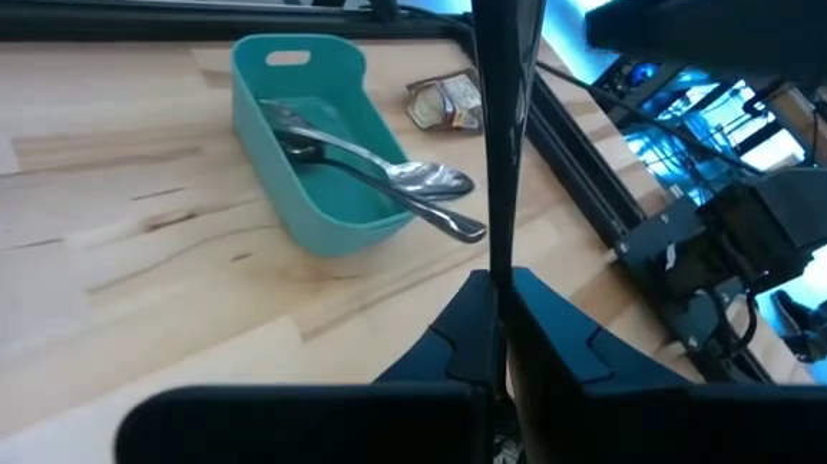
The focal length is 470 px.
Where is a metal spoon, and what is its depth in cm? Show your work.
Position in the image: (424, 178)
Endpoints: (281, 124), (466, 194)
Size in pixels = sqrt((466 - 281)^2 + (194 - 124)^2) = 198 px
Physical size ≈ 14.1 cm
Distance from the camera = focal length * physical size / size in pixels = 470 * 14.1 / 198 = 33.5 cm
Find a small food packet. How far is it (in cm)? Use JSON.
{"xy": [445, 103], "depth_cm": 41.8}
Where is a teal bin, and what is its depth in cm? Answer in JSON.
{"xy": [301, 70], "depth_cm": 35.0}
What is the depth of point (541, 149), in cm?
51.3
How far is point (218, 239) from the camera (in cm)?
28.3
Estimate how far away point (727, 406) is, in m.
0.035
